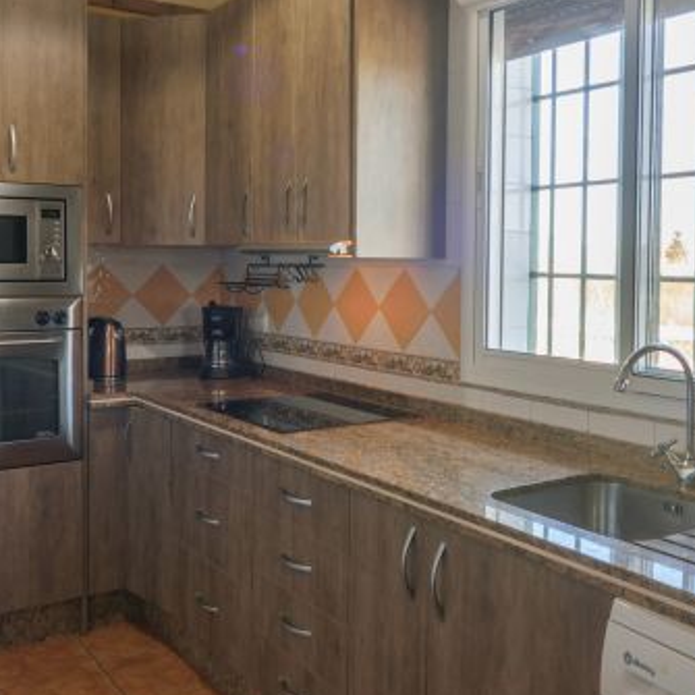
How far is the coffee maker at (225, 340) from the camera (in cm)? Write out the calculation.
Endpoints: (224, 303), (225, 378)
True size ≈ 32.4 cm
Size in the image = √((225 − 224)² + (378 − 303)²) = 75 px
Focal length ≈ 860 px
Distance = focal length × true size / size in the image = 860 × 32.4 / 75 = 371.5 cm
